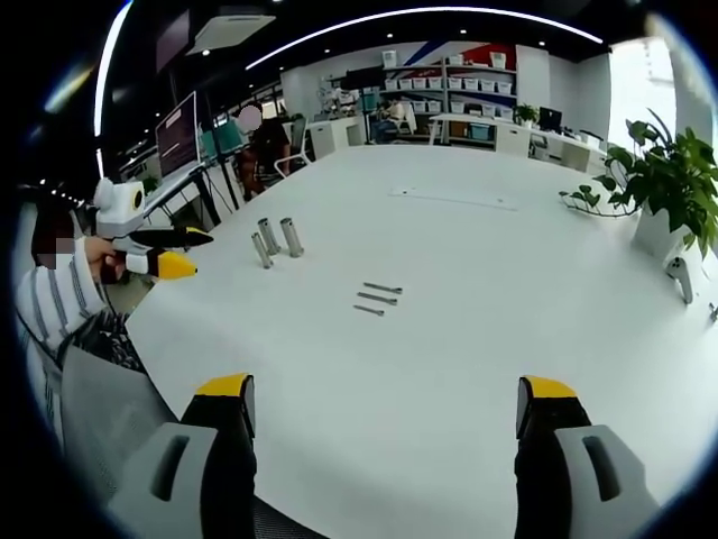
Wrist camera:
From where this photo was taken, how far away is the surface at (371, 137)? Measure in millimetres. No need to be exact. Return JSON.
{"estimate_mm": 3639}

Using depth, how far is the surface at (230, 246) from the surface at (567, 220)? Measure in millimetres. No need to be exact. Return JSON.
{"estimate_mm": 740}

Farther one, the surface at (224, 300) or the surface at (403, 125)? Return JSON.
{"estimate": "surface at (403, 125)"}

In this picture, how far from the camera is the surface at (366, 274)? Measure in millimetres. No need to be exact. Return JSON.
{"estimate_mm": 326}

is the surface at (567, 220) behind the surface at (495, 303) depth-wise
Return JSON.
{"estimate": true}

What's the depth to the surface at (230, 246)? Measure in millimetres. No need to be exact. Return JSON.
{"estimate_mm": 448}

